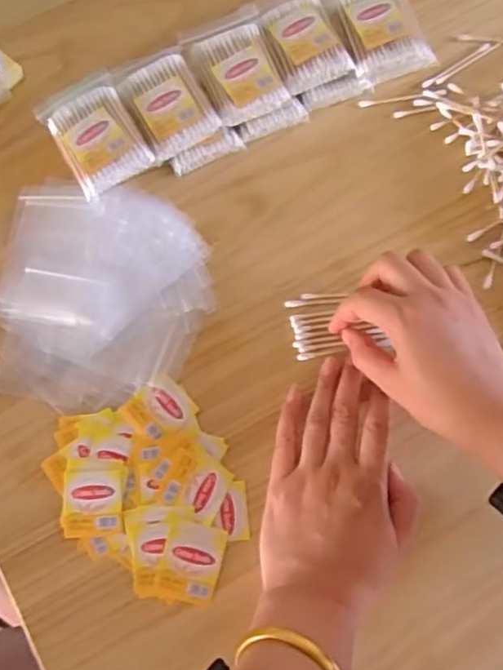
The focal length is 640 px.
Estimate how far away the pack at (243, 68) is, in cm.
49.7
